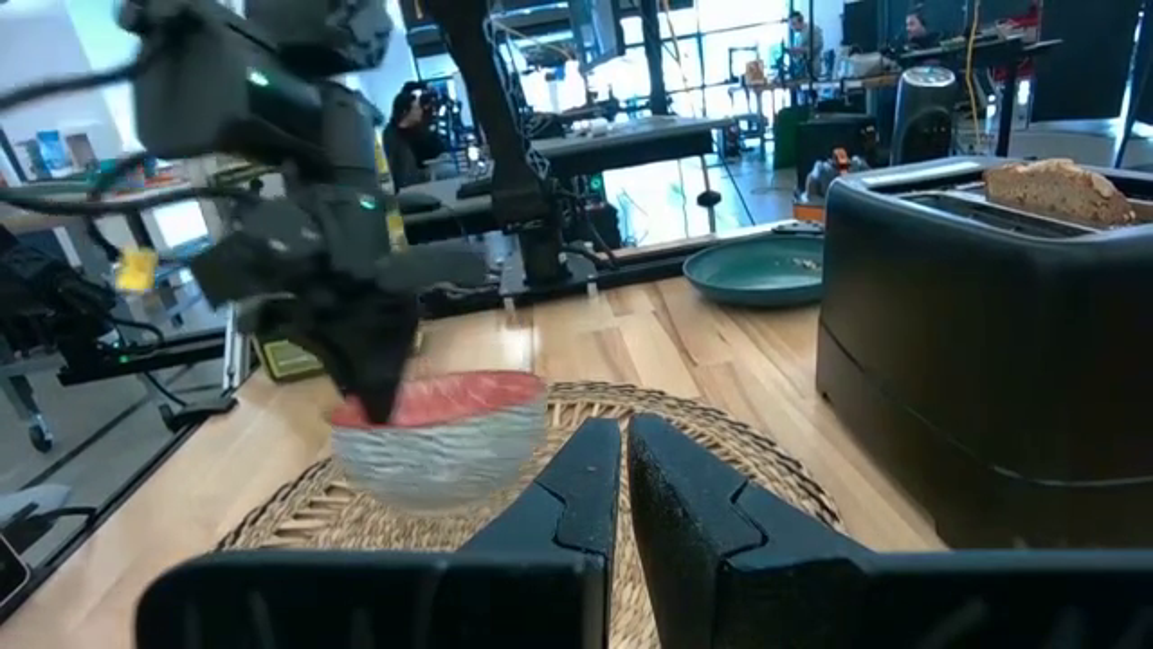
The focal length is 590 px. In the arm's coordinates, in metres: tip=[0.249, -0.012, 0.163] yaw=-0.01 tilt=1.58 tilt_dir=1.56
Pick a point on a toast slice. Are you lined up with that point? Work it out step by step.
Toast slice: pixel (1065, 181)
Going straight down, the gripper lands: below the picture
Offset right in the picture ~ 0.220 m
Offset up in the picture ~ 0.180 m
Picture right, in the arm's axes = (cos(yaw), sin(yaw)) = (cos(-0.01), sin(-0.01)) = (1.000, -0.010)
Picture up, in the arm's axes = (-sin(yaw), cos(yaw)) = (0.010, 1.000)
Move = offset right * picture right + offset up * picture up = 0.220 * (1.000, -0.010) + 0.180 * (0.010, 1.000) = (0.222, 0.178) m
Goal = tip + move = (0.249, -0.012) + (0.222, 0.178) = (0.471, 0.166) m
Distance to move = sqrt(0.222**2 + 0.178**2) = 0.285 m
Lined up (within 0.02 m)? 0.285 >= 0.02, so no
